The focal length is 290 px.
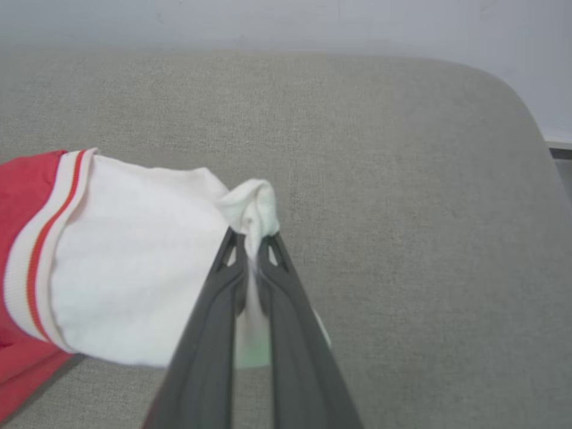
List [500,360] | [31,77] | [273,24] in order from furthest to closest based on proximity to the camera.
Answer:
[273,24], [31,77], [500,360]

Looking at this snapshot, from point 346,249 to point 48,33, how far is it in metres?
0.59

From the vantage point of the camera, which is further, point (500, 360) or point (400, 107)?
point (400, 107)

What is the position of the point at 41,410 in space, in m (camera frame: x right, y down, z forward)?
(-0.158, 0.128, 0.164)

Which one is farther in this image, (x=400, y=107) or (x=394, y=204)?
(x=400, y=107)

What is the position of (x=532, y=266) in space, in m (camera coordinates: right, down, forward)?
(0.195, 0.041, 0.249)

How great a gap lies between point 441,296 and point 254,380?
0.15m

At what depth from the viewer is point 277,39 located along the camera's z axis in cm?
46.1

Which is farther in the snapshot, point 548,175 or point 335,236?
point 548,175

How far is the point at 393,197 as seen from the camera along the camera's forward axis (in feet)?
0.84

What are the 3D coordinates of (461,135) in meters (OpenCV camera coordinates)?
(0.168, -0.076, 0.298)

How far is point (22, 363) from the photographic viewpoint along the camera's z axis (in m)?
0.16

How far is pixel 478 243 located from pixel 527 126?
16.5 cm

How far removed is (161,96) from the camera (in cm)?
27.6

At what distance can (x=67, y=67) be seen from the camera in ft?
0.94

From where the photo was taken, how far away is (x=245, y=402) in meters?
0.18

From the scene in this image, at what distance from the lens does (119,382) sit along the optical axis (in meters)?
0.18

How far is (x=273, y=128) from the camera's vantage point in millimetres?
270

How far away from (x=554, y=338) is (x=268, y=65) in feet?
1.14

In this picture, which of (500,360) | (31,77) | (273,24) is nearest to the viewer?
(500,360)

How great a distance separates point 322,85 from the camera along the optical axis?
30.6 centimetres

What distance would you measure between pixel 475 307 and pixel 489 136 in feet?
0.57

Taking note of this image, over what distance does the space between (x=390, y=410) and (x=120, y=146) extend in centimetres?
29.0
